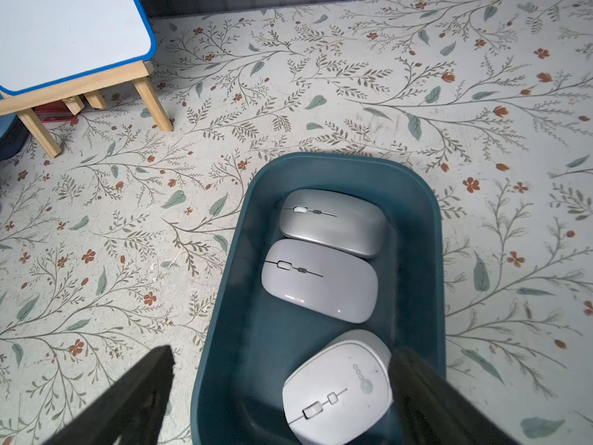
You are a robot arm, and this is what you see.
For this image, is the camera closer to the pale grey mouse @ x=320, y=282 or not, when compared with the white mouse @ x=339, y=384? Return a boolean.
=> False
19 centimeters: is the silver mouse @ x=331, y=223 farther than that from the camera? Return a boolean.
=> True
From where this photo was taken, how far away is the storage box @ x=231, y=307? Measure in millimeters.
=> ~211 millimeters
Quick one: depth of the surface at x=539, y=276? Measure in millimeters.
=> ~243 millimeters
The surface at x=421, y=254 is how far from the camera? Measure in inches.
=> ~8.6 inches
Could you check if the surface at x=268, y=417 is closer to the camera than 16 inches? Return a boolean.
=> True
